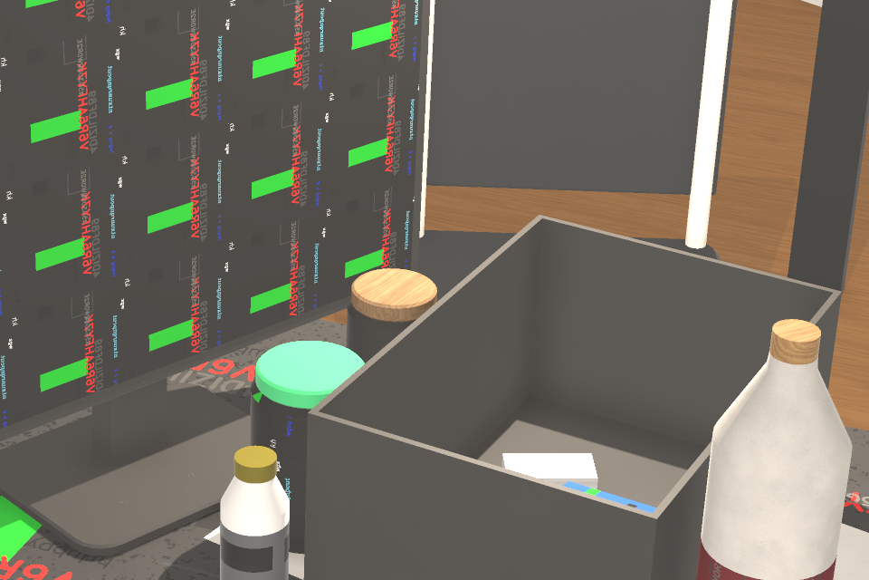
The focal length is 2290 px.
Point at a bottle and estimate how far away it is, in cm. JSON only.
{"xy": [777, 471], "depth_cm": 141.5}
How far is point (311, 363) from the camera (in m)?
1.703
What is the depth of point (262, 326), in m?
1.856
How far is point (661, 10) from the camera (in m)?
2.937
